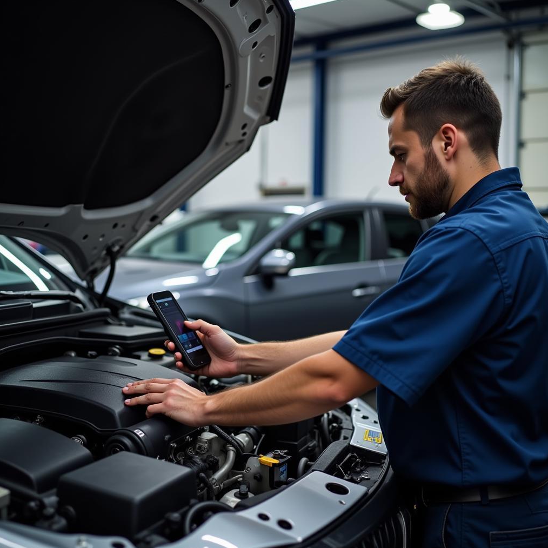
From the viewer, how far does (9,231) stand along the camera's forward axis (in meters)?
2.29

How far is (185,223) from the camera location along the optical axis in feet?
17.1

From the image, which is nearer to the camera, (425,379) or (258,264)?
(425,379)

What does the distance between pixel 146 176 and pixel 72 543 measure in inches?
58.9

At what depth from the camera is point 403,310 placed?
143cm

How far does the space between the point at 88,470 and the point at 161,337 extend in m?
1.03

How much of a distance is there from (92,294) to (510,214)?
1.79 meters

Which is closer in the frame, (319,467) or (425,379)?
(425,379)

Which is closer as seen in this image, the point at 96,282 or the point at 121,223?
the point at 121,223

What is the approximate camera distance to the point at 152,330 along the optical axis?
246 cm

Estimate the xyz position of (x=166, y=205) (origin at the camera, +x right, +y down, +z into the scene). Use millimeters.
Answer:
(-431, -273, 2647)

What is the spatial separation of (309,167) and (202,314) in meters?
7.72

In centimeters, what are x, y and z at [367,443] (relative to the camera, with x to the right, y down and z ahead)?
(29, 53, 206)

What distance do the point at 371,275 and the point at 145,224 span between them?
2587 millimetres

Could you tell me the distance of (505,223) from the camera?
1.50 meters

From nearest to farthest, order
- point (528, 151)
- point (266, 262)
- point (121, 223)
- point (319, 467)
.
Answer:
point (319, 467)
point (121, 223)
point (266, 262)
point (528, 151)

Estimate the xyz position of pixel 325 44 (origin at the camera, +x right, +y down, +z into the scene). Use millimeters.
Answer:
(868, -3898, 11260)

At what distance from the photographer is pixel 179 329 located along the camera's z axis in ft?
6.75

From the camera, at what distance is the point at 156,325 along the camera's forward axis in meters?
2.66

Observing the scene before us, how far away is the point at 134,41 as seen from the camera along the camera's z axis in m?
1.87

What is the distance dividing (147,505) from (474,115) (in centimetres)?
117

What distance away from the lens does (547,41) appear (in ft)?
29.4

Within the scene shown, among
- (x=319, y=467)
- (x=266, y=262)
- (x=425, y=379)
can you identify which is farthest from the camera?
(x=266, y=262)
